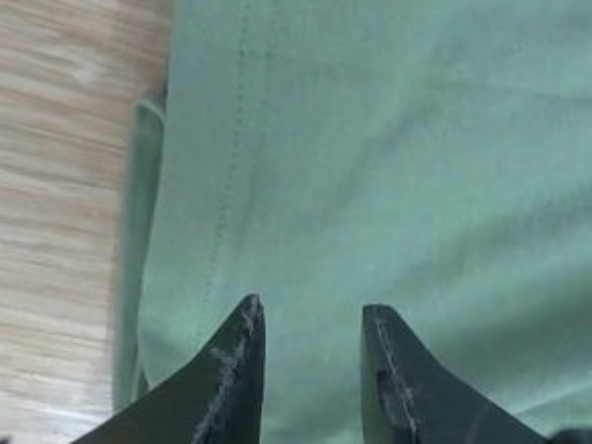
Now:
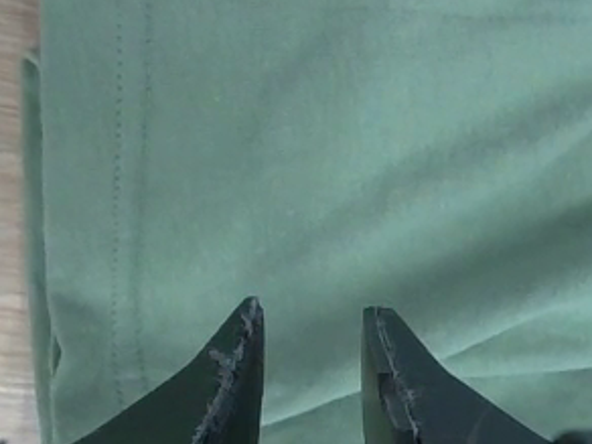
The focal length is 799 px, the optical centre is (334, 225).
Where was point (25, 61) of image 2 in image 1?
[140, 107]
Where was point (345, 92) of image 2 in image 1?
[432, 156]
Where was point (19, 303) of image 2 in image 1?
[104, 333]
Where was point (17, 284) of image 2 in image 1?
[103, 315]
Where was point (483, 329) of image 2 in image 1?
[541, 389]
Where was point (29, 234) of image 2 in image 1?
[121, 268]
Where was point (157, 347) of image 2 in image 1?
hidden
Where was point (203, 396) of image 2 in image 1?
on the gripper
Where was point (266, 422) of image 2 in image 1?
out of view
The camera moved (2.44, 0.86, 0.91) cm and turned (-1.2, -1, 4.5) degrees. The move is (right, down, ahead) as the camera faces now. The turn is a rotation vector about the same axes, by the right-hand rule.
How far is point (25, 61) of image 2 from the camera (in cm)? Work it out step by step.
In image 1: (140, 107)
Lens distortion: small
Corrected for the turn = (140, 107) rotated by (1.2, 1, -4.5) degrees = (145, 105)
Disparity in x = 145 - 25 = 120 px
Pixels from centre = 145 - 334 = -189 px
Depth = (focal length * move right - pixels from centre * move ahead) / disparity = (799 * 2.44 - (-189) * 0.91) / 120 = (1949.56 - (-171.99)) / 120 = 2121.55 / 120 = 17.7 cm
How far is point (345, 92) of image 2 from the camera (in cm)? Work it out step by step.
In image 1: (432, 156)
Lens distortion: small
Corrected for the turn = (432, 156) rotated by (1.2, 1, -4.5) degrees = (440, 131)
Disparity in x = 440 - 345 = 95 px
Pixels from centre = 440 - 334 = 106 px
Depth = (focal length * move right - pixels from centre * move ahead) / disparity = (799 * 2.44 - 106 * 0.91) / 95 = (1949.56 - 96.46) / 95 = 1853.1 / 95 = 19.5 cm
